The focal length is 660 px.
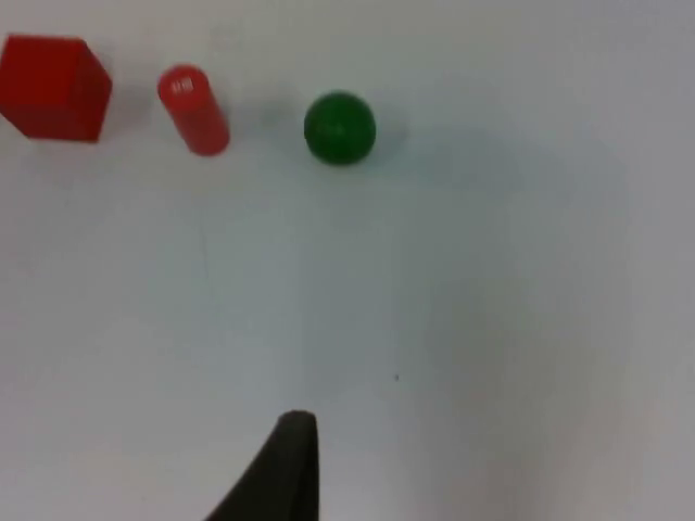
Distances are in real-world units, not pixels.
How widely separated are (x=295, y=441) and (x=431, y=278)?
298mm

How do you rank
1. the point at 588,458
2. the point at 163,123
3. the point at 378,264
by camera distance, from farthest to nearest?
the point at 163,123 > the point at 378,264 > the point at 588,458

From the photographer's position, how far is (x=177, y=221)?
0.411 metres

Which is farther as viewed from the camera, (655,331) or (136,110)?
(136,110)

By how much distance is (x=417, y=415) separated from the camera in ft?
1.193

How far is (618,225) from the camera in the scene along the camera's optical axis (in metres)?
0.396

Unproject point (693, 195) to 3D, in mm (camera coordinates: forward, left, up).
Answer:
(400, -207, 50)

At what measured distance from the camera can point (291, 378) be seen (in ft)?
1.227

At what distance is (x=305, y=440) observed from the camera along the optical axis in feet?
0.327

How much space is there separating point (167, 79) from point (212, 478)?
0.222 meters

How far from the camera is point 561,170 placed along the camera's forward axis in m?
0.410

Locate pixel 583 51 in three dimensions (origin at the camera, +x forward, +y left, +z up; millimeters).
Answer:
(439, -156, 150)

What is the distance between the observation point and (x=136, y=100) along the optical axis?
0.444 m

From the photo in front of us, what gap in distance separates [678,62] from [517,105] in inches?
4.30

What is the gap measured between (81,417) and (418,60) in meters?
0.306

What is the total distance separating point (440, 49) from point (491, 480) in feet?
0.911

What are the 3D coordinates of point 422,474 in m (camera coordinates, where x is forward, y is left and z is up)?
(0.353, -0.041, -0.104)

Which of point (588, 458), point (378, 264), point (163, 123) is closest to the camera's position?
point (588, 458)

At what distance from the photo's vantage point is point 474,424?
0.360 meters

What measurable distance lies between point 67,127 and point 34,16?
0.122m

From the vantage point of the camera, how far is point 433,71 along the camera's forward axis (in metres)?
0.440

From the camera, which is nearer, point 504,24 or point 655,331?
point 655,331

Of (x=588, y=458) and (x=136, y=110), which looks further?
(x=136, y=110)
